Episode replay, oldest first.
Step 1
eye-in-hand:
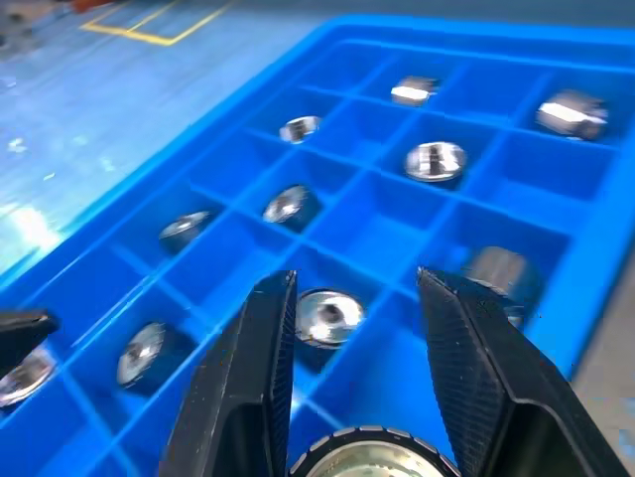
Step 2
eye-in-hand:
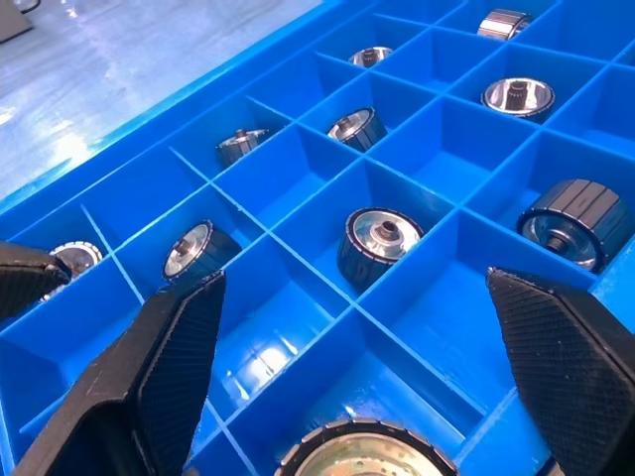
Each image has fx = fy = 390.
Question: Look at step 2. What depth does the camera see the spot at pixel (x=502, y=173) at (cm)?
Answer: 16.0 cm

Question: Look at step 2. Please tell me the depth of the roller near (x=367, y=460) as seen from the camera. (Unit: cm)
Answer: 9.4 cm

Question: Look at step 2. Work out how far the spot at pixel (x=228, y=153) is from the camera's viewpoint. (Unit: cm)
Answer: 22.9 cm

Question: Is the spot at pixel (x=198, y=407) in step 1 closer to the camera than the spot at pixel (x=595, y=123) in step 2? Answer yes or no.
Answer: Yes

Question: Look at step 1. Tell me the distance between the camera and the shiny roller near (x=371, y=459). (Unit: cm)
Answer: 9.7 cm

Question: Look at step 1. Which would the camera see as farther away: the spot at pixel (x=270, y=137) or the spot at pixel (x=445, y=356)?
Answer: The spot at pixel (x=270, y=137)

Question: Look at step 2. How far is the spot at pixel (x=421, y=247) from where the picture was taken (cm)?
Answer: 14.6 cm

